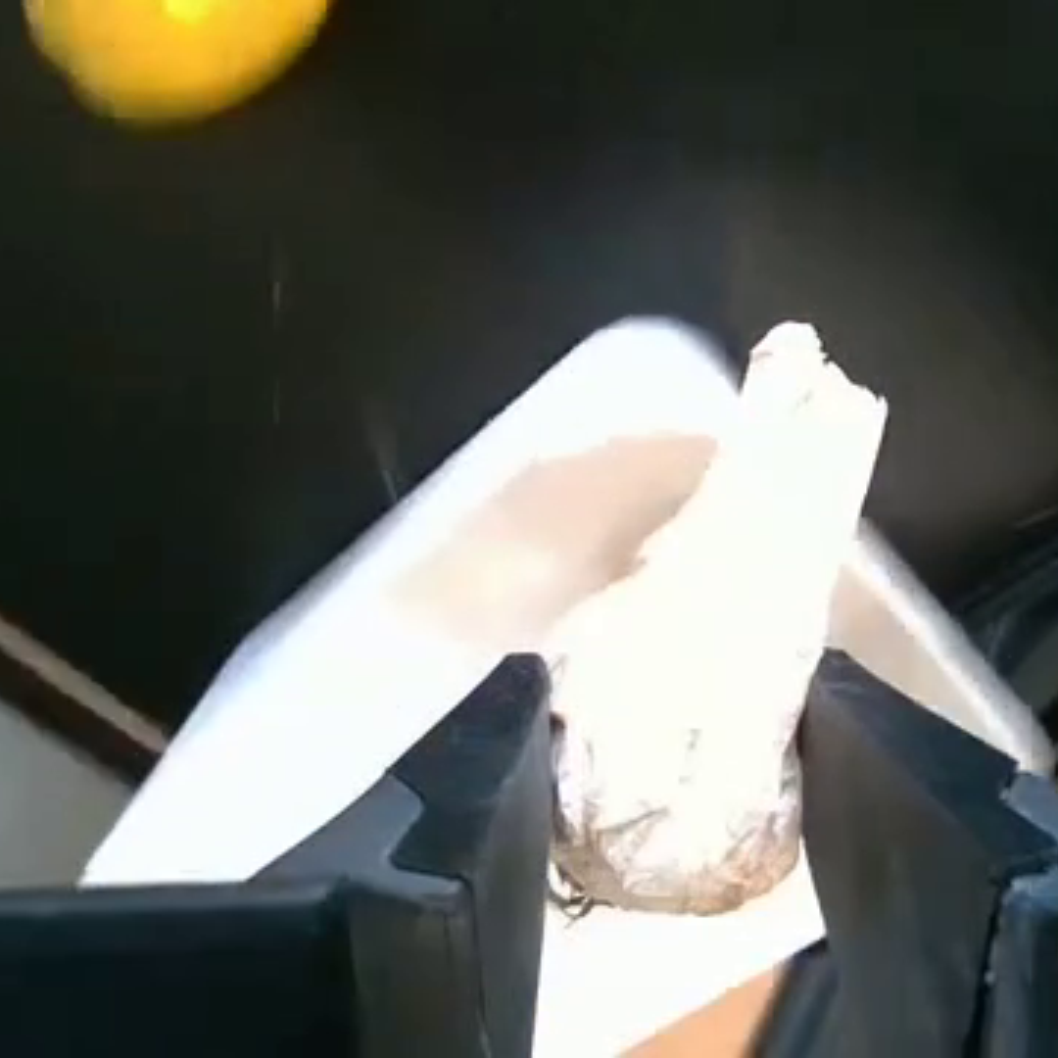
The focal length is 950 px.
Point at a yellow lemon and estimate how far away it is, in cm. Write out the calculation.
Pixel: (163, 60)
Endpoints: (51, 61), (292, 61)
Size in pixels = 292 − 51 = 241 px
True size ≈ 4.8 cm
Distance = focal length × true size / size in pixels = 950 × 4.8 / 241 = 18.9 cm
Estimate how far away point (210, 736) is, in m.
0.25
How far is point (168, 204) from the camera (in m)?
0.23
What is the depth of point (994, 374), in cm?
25.5
